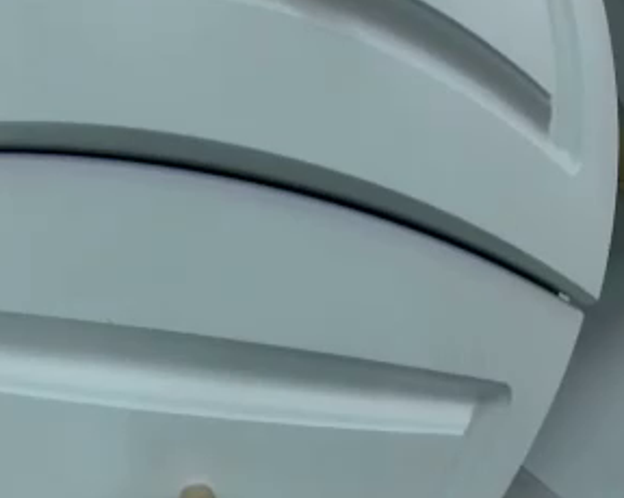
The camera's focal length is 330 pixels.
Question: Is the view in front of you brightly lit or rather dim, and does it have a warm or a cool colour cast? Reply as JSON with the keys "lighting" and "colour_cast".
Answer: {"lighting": "rather dim", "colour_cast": "cool"}

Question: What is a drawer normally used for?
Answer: A drawer is normally used for storing things such as clothes, utensils or papers.

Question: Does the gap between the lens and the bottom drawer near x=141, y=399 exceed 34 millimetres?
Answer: yep

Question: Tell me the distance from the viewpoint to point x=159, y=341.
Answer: 86 millimetres

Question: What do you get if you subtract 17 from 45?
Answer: Subtracting 17 from 45 gives 28.

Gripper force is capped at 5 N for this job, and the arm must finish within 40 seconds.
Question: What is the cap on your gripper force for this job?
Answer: 5 N

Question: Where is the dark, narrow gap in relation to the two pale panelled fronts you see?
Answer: Between the two fronts

